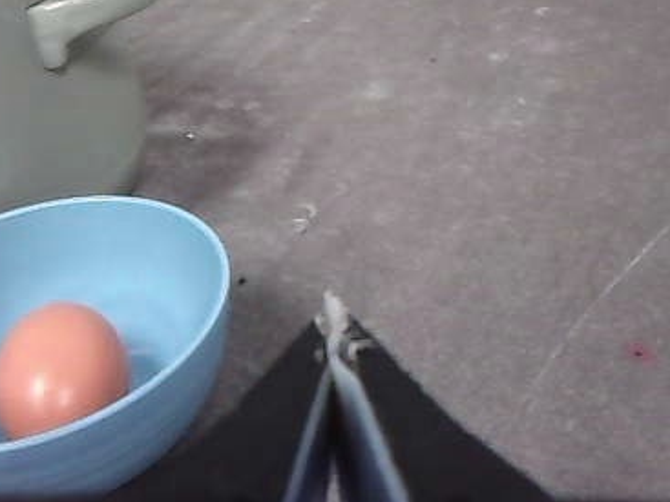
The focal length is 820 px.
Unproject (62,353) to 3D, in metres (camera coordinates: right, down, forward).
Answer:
(-0.085, 0.032, 0.263)

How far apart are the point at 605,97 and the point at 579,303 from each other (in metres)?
0.177

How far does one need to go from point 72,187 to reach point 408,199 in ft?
0.498

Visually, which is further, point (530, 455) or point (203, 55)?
point (203, 55)

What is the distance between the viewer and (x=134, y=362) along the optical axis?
29.6cm

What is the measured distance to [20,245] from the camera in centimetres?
29.6

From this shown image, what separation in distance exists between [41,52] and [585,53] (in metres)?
0.333

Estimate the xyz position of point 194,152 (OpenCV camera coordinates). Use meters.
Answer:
(-0.076, -0.053, 0.443)

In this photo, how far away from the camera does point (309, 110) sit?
472 millimetres

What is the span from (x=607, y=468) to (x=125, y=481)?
0.478 ft

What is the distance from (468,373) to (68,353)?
13.6 cm

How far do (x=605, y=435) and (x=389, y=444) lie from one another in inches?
7.88

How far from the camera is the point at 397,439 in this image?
0.306ft

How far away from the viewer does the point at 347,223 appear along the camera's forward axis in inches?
14.88

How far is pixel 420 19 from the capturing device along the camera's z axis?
568mm

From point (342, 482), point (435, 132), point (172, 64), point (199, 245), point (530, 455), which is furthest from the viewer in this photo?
point (172, 64)

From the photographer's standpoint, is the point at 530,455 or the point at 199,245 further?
the point at 199,245

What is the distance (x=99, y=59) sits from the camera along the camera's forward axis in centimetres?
33.0

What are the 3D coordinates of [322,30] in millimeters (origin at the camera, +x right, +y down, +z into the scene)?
(-9, -156, 569)

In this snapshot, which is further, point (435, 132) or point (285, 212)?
point (435, 132)

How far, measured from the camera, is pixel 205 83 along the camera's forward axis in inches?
20.24

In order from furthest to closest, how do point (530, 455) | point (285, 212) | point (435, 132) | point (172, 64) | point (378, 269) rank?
1. point (172, 64)
2. point (435, 132)
3. point (285, 212)
4. point (378, 269)
5. point (530, 455)

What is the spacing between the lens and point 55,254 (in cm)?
30.2
